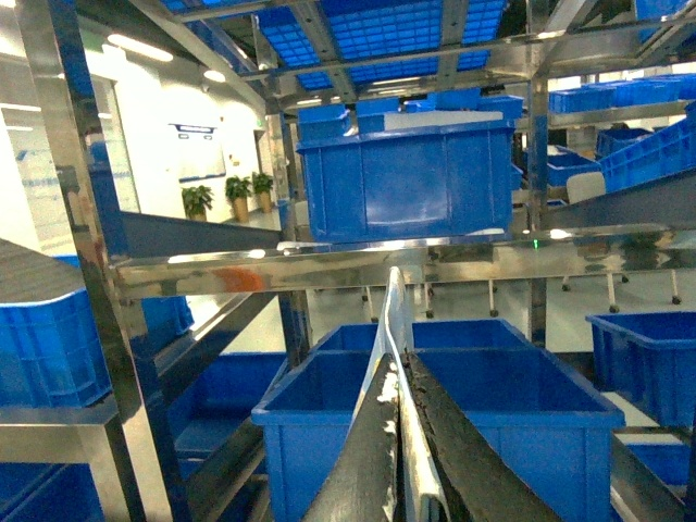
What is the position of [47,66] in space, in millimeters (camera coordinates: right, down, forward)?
(-302, -197, 422)

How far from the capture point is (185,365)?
718mm

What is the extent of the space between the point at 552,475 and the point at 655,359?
0.473 m

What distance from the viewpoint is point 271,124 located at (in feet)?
3.555

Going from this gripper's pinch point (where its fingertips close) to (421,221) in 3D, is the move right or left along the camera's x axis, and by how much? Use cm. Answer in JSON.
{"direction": "right", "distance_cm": 9.2}

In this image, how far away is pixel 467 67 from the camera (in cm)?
100.8

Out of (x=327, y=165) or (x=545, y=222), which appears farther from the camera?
(x=545, y=222)

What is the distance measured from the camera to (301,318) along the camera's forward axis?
4.159 feet

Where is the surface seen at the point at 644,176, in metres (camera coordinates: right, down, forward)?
(0.568, -0.184, 0.863)

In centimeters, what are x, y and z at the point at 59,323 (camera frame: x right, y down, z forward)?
(-39.7, 7.3, 57.5)

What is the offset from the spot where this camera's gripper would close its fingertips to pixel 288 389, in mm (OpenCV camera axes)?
(-123, 176, 617)

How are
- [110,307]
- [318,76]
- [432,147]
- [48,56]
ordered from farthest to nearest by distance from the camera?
[318,76] → [432,147] → [110,307] → [48,56]

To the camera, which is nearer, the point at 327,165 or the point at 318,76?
the point at 327,165

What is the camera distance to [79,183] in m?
0.451

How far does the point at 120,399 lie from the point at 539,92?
1029 millimetres

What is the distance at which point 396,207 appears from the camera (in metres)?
0.707

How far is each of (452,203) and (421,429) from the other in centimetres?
64.4

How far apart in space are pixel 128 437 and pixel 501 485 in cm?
58.1

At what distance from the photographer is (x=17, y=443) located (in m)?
0.565

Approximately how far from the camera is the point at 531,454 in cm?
53.6

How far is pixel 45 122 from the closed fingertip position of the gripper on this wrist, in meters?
0.498

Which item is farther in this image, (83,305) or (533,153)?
(533,153)

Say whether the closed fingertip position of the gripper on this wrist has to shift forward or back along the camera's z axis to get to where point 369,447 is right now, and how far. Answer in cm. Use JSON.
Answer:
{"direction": "back", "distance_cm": 3.2}

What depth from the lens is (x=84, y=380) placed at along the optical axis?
2.001 ft

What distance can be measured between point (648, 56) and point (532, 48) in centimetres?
27.4

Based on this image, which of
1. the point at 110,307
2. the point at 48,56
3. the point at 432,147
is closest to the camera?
the point at 48,56
